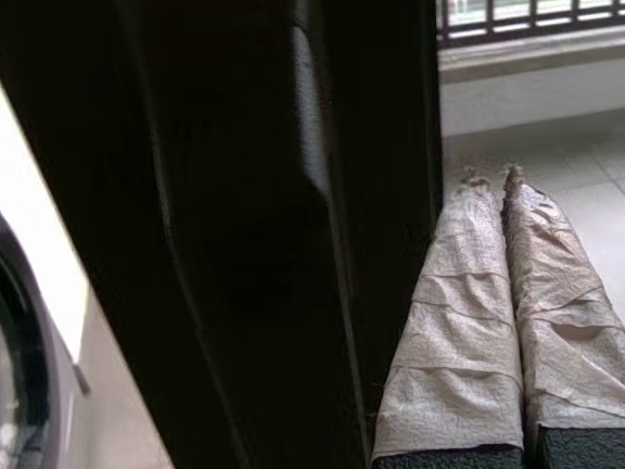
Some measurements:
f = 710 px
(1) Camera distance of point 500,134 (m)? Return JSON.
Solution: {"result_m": 2.213}
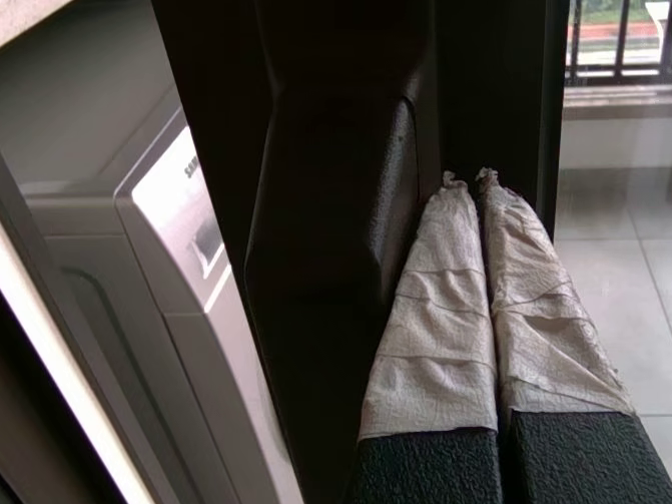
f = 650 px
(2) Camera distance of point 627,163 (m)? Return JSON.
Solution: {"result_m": 1.982}
